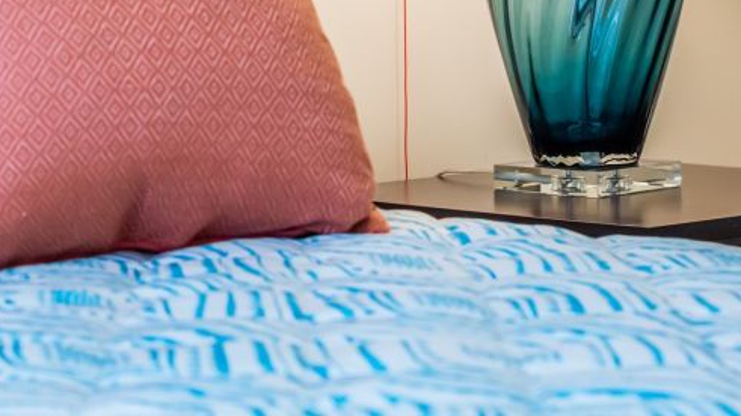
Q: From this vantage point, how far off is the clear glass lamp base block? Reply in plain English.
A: The photo places the clear glass lamp base block at a depth of 2.53m.
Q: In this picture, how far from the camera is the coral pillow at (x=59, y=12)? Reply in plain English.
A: The coral pillow at (x=59, y=12) sits 1.97m from the camera.
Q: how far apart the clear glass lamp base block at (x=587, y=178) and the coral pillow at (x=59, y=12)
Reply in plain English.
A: The real-world distance between the clear glass lamp base block at (x=587, y=178) and the coral pillow at (x=59, y=12) is approximately 0.74m.
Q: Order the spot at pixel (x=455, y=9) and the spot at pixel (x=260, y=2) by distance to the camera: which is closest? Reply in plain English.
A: In this photo, of the spot at pixel (x=455, y=9) and the spot at pixel (x=260, y=2), the one closer to the camera is the spot at pixel (x=260, y=2).
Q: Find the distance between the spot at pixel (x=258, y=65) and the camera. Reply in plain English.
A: Along the camera's viewing axis, the spot at pixel (x=258, y=65) is 2.03m out.
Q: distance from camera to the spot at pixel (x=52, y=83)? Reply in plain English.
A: The z-distance from the camera to the spot at pixel (x=52, y=83) is 1.96m.
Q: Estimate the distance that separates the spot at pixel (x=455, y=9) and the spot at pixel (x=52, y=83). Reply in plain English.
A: From the spot at pixel (x=455, y=9) to the spot at pixel (x=52, y=83) it is 0.96m.
